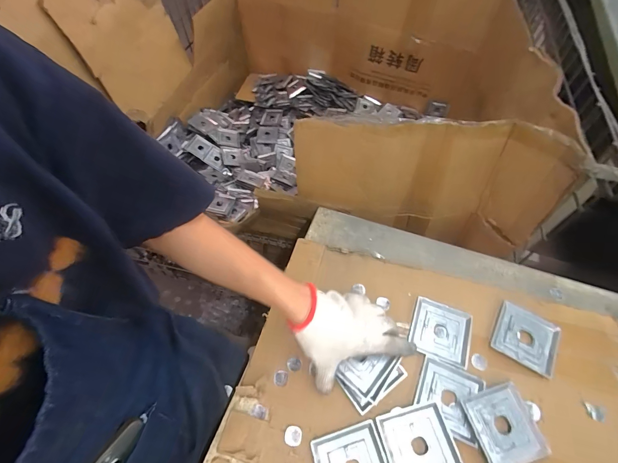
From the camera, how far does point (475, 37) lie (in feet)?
3.592

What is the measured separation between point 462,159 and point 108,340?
2.203ft

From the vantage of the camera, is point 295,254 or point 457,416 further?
point 295,254

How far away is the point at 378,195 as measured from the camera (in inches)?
29.04

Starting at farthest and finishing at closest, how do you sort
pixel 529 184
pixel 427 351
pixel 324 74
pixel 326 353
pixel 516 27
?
1. pixel 324 74
2. pixel 516 27
3. pixel 529 184
4. pixel 427 351
5. pixel 326 353

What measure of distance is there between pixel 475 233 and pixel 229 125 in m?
1.113

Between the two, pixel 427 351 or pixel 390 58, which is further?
pixel 390 58

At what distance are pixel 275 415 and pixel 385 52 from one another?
1316mm

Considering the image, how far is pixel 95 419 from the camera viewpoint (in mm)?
255

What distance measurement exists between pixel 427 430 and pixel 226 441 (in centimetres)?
27.6

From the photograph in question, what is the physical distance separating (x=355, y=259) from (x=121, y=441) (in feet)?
1.398

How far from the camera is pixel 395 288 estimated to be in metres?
0.547

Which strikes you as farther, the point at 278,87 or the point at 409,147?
the point at 278,87

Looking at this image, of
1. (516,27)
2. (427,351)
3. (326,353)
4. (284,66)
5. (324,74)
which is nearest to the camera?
(326,353)

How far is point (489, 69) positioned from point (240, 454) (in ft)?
4.381

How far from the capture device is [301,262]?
0.580m

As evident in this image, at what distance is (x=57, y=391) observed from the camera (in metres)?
0.189

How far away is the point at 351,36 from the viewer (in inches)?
51.74

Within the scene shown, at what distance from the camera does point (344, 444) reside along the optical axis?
421mm

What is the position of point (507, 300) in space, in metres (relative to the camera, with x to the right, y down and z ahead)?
(0.339, 0.118, 0.530)

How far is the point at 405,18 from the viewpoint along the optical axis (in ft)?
3.733

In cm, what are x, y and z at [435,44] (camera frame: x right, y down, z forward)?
(47.4, -69.9, 116.0)

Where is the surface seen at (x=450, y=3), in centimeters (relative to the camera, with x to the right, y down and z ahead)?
(47.8, -77.3, 105.1)
